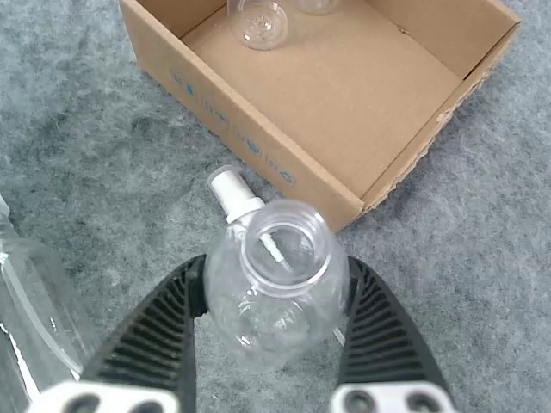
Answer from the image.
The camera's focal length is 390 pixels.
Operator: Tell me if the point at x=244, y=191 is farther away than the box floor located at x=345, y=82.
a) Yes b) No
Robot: b) No
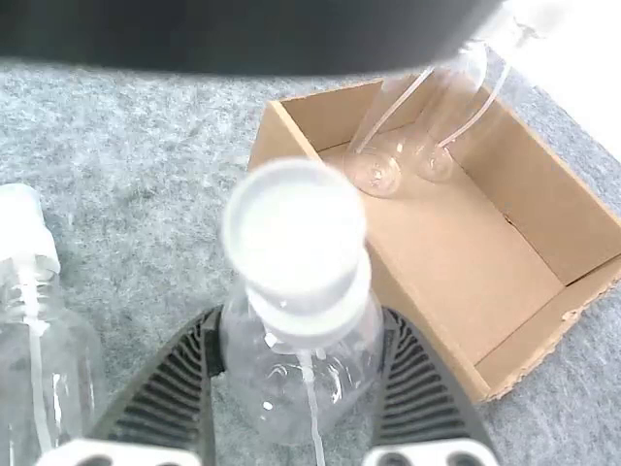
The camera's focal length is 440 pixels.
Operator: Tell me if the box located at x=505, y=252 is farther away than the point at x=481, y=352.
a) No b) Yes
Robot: b) Yes
